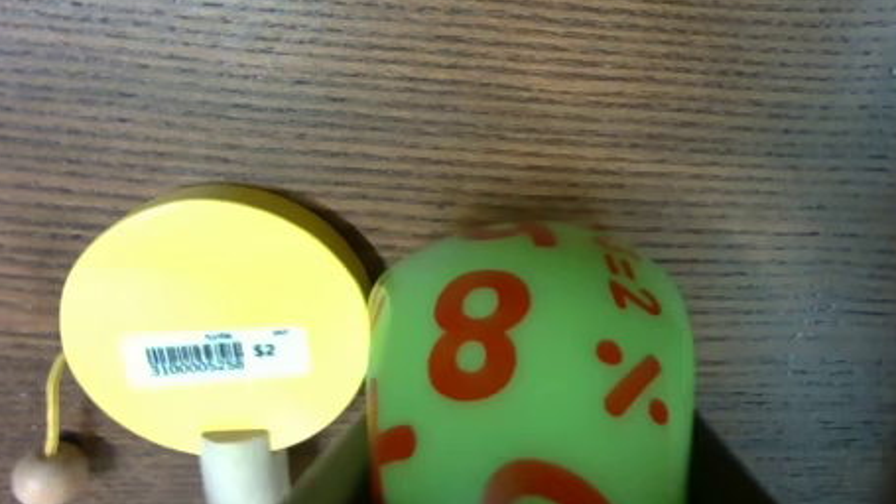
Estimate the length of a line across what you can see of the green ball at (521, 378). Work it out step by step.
True span ≈ 3.8 cm
Opposite edges: (371, 378), (694, 378)
Span in pixels = 694 - 371 = 323 px
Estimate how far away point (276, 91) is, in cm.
10.7
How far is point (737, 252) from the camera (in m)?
0.123
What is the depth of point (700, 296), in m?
0.126
